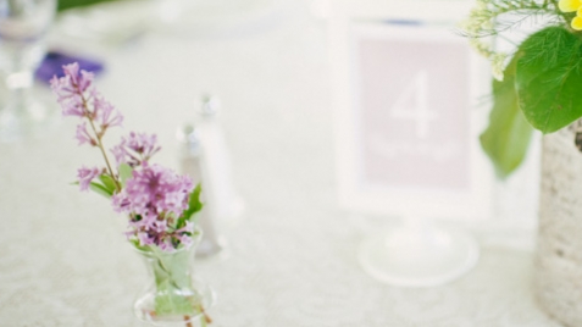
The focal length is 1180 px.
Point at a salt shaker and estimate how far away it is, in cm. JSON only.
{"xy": [208, 190], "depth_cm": 85.5}
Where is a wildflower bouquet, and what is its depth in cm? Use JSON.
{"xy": [128, 170], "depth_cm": 72.9}
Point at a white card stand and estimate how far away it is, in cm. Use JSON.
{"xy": [410, 133], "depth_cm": 84.8}
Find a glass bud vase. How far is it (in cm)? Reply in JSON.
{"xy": [176, 319], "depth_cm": 73.6}
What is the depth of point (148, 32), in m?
1.248
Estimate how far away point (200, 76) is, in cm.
115.0
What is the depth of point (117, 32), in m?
1.233
